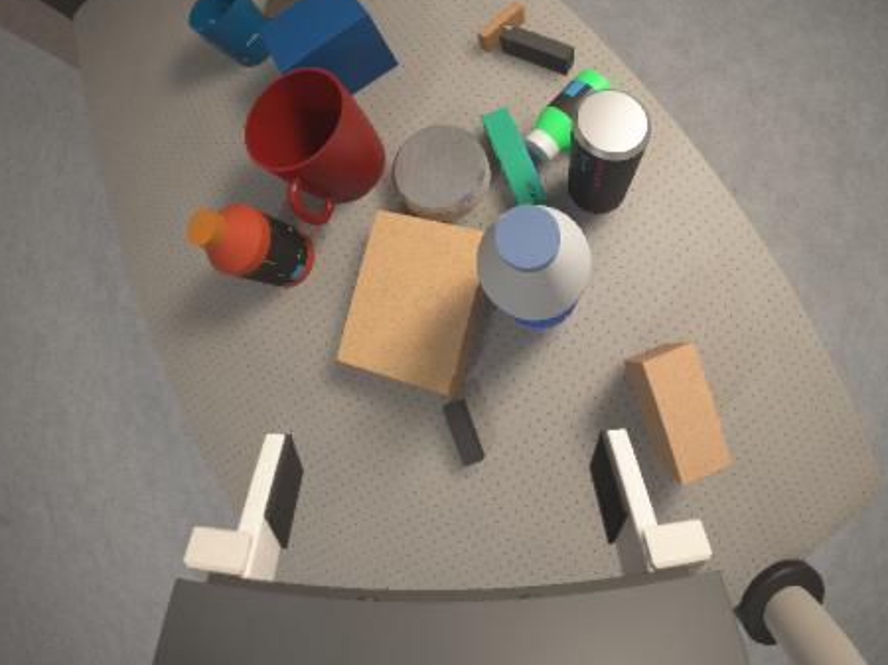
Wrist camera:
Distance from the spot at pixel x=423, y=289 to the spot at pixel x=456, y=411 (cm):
10.5
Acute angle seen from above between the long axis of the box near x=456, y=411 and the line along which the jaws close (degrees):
70
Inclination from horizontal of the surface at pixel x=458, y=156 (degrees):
0
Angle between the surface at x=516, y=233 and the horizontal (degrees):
0
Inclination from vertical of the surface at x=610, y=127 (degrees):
90
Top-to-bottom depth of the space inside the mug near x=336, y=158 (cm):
10.9
